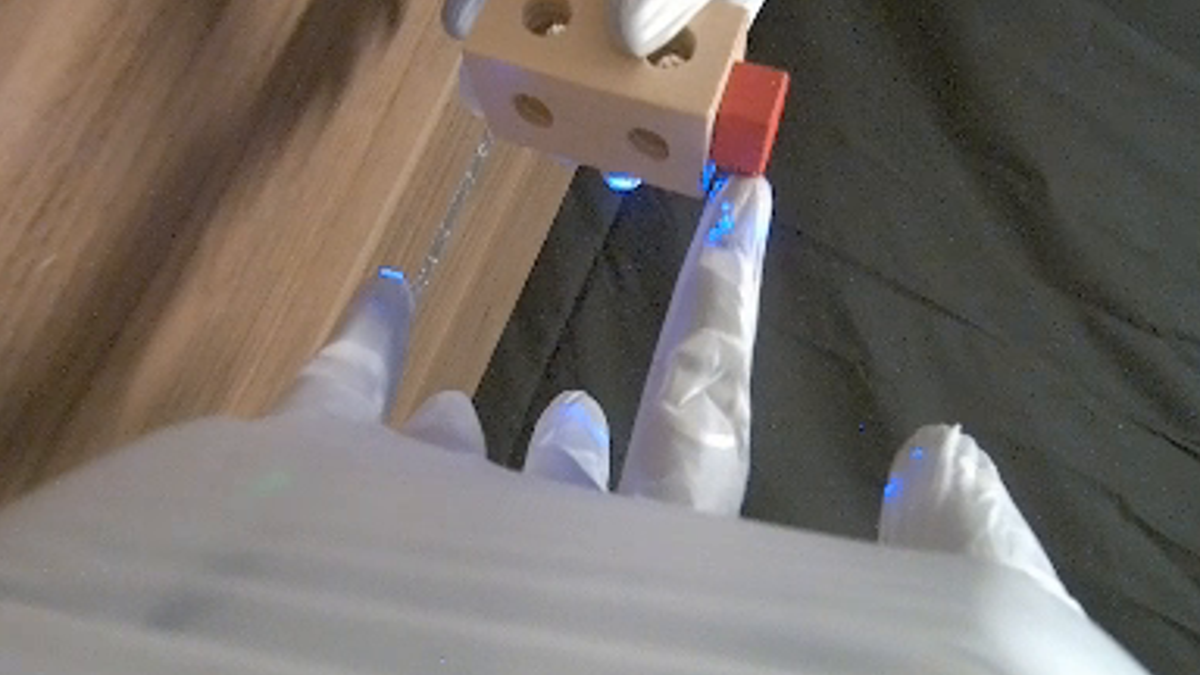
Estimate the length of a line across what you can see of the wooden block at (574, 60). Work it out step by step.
Real span ≈ 5.9 cm
Edge pixels: (472, 31), (718, 101)
Span in pixels = √((718 - 472)² + (101 - 31)²) = 256 px
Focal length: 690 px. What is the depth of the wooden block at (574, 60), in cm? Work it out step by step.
Distance from the camera = focal length × real span / span in pixels = 690 × 5.9 / 256 = 15.9 cm
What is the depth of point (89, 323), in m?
0.18
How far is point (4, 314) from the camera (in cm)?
16.1
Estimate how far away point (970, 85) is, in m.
0.75
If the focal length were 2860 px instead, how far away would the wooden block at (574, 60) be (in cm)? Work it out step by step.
Distance from the camera = focal length × real span / span in pixels = 2860 × 5.9 / 256 = 65.9 cm
